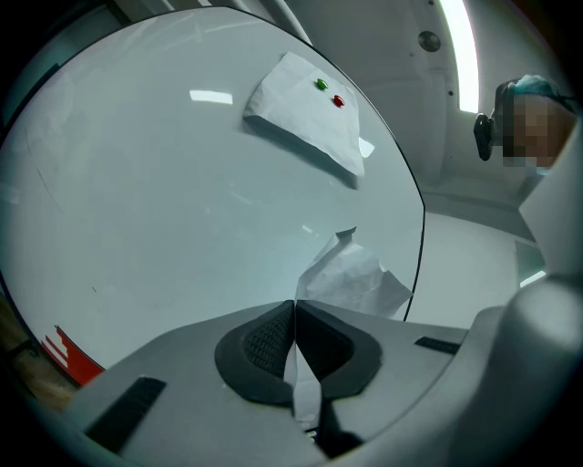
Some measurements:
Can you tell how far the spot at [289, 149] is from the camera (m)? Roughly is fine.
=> Roughly 0.15 m.
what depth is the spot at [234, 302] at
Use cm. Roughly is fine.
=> Roughly 12 cm from the viewpoint.
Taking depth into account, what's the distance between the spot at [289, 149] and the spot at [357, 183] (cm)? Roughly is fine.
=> My estimate is 13 cm.
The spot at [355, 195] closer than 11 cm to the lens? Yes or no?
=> no
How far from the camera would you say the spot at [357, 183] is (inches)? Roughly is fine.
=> Approximately 9 in.
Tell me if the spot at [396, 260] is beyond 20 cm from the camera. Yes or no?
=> yes
